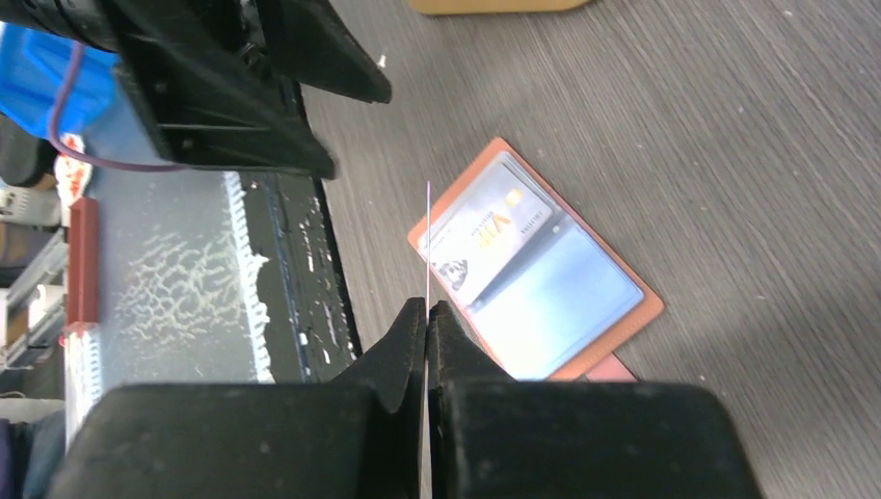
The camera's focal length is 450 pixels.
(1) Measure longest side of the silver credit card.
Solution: about 8.6 centimeters
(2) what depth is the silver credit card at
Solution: about 30.4 centimeters
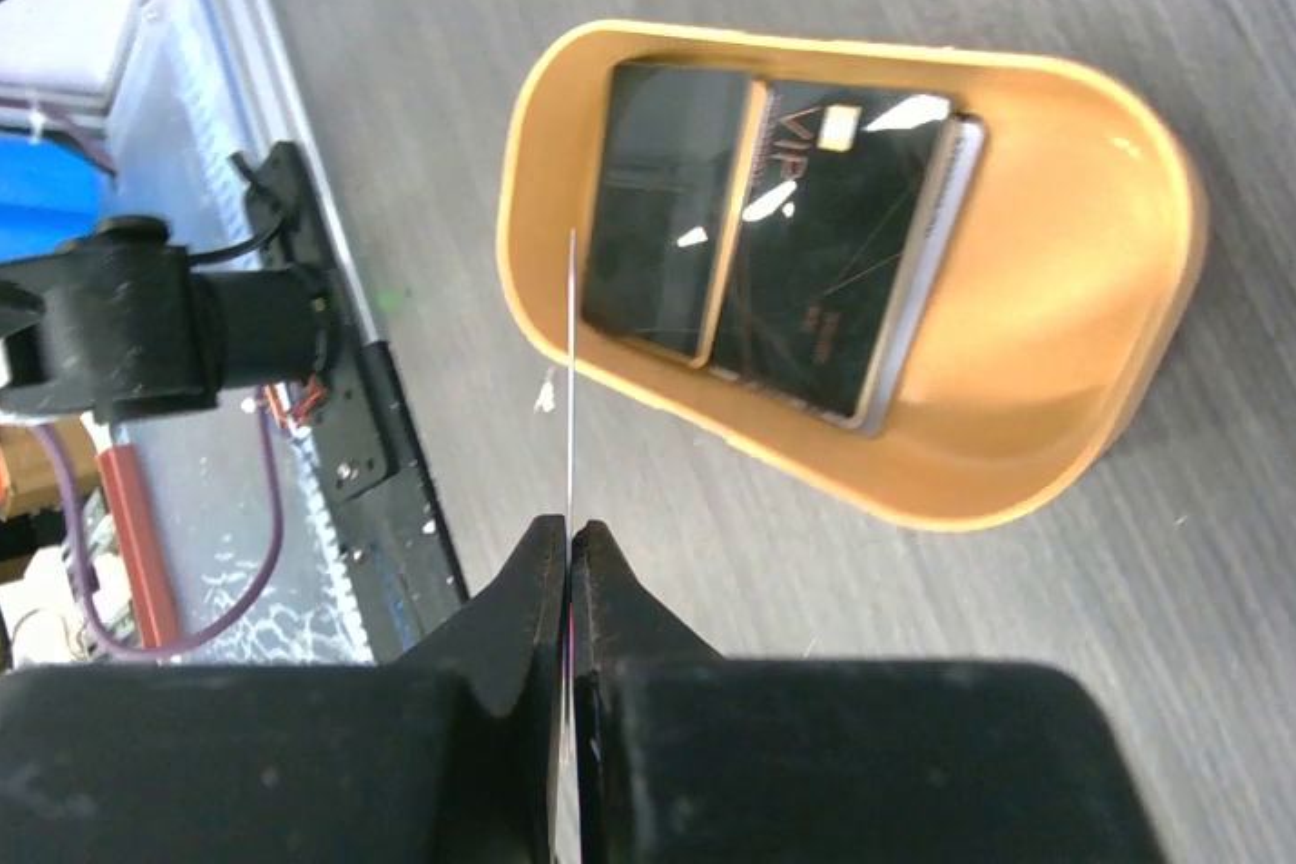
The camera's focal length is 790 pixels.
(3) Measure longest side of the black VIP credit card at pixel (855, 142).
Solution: about 8.6 centimeters
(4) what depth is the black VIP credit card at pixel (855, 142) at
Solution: about 20.9 centimeters
